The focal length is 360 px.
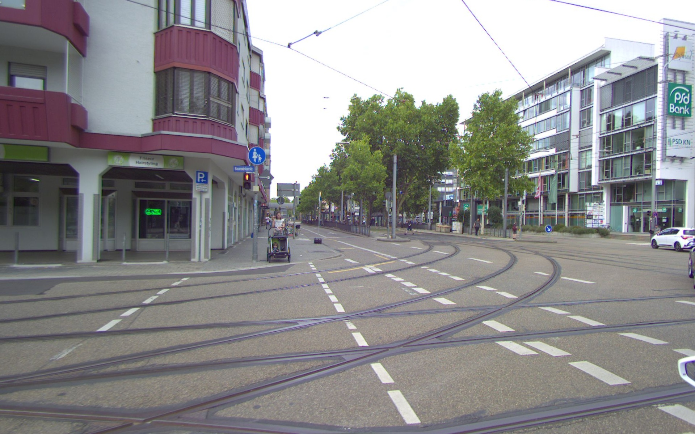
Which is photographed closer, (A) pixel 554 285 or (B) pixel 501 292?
(B) pixel 501 292

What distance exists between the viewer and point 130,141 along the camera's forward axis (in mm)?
11041

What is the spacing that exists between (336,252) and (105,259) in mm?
8071

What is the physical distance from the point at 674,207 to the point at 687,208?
159cm

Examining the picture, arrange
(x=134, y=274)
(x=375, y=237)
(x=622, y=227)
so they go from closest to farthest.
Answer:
(x=134, y=274) < (x=375, y=237) < (x=622, y=227)

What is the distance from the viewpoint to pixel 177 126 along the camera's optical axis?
11.2 meters

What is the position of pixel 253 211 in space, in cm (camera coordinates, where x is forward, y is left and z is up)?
(3962, 1076, 84)

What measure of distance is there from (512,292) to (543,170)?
204ft

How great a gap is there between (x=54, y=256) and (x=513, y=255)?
17.4m

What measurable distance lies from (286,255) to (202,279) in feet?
14.4

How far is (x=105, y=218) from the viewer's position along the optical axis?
14.5 metres

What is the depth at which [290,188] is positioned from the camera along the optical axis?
28185 millimetres

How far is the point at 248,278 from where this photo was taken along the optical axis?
8593 mm

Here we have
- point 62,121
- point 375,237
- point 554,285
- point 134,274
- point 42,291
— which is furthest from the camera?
point 375,237

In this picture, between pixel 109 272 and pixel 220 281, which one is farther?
pixel 109 272

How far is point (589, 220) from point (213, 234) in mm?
45557

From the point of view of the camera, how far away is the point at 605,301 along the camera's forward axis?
22.3 ft

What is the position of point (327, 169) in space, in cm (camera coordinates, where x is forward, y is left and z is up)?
(6059, 384, 819)

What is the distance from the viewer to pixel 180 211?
51.0ft

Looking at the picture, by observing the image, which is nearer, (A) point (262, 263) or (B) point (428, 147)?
(A) point (262, 263)

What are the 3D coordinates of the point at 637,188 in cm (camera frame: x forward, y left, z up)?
(4726, -3814, 395)

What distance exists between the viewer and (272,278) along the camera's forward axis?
8644 mm

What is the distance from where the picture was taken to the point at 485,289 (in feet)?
25.5
